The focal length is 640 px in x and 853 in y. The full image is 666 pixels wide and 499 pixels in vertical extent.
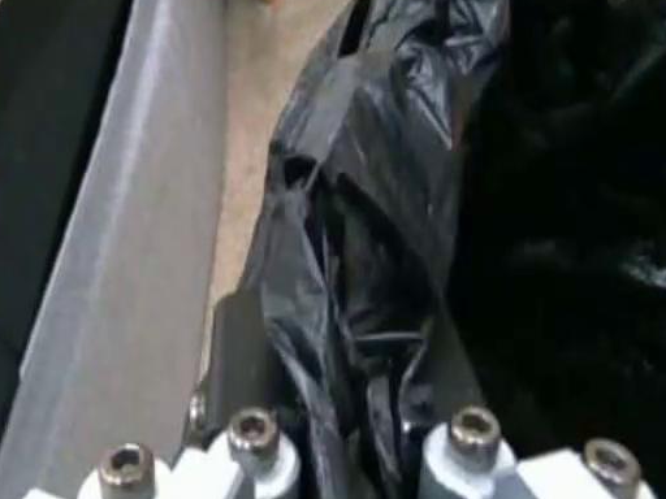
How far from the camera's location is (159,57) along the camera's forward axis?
0.68 metres

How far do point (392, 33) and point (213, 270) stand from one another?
61.3 centimetres

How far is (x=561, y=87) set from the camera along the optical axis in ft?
0.61

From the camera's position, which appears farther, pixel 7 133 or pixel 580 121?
pixel 7 133

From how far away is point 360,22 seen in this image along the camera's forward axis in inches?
5.91

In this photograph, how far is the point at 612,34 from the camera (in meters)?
0.18

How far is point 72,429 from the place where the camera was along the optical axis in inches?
16.92

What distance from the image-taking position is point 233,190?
801 millimetres

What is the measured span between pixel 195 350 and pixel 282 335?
55.3 cm

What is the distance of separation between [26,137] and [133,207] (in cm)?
10.6

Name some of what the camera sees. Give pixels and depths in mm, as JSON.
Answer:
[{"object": "black bag", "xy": [630, 144], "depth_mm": 200}]

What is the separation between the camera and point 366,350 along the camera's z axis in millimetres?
112

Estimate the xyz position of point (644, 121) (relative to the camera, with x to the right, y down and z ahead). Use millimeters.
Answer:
(90, -28, 197)

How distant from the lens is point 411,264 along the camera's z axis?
0.390 ft

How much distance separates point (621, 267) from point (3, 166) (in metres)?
0.43

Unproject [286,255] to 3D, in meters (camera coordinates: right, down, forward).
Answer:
(-0.009, 0.001, 0.117)

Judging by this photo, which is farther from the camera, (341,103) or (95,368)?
(95,368)

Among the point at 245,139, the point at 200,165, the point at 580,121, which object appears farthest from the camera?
the point at 245,139
